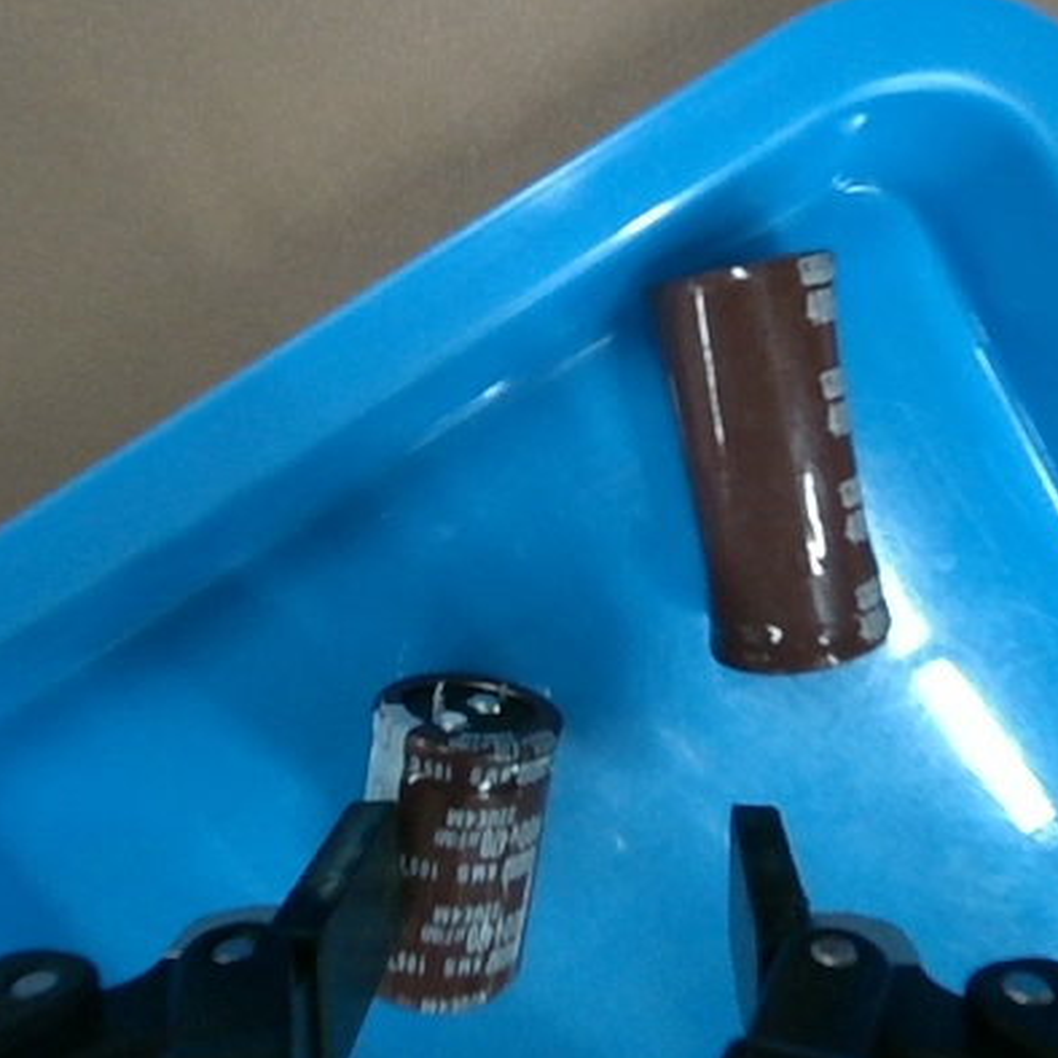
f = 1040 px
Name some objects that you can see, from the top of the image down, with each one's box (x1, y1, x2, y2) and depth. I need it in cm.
- brown cylindrical capacitor: [653, 252, 889, 674]; 14.8 cm
- brown cylindrical capacitor: [368, 674, 561, 1012]; 15.1 cm

